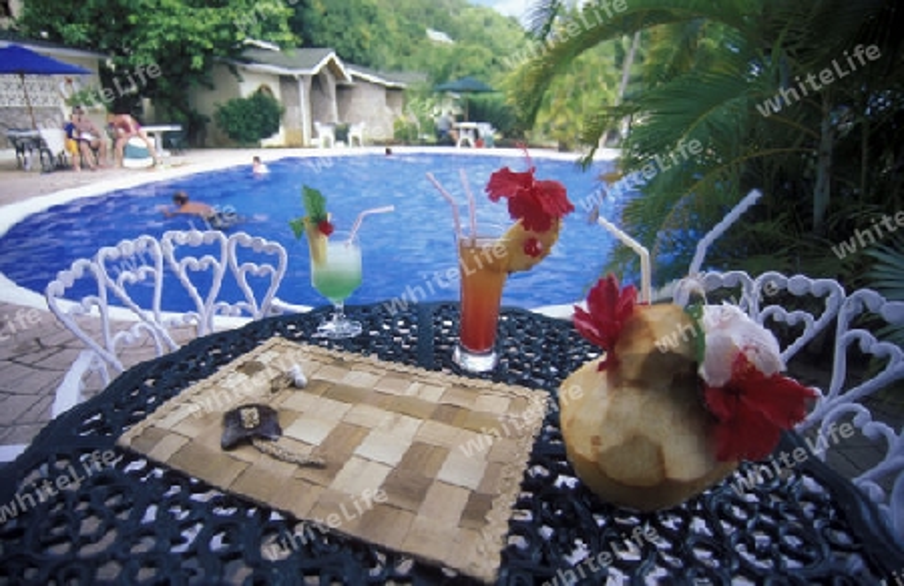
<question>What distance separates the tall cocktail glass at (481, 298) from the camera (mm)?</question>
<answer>803 millimeters</answer>
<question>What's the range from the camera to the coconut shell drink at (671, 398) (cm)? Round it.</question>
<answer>50 centimeters</answer>
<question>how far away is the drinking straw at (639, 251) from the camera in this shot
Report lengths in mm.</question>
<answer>540 millimeters</answer>
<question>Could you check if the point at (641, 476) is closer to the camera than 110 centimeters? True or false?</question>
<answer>true</answer>
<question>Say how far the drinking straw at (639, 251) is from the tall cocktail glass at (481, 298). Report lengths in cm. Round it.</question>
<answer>30 centimeters</answer>
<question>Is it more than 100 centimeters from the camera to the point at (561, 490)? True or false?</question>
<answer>false</answer>
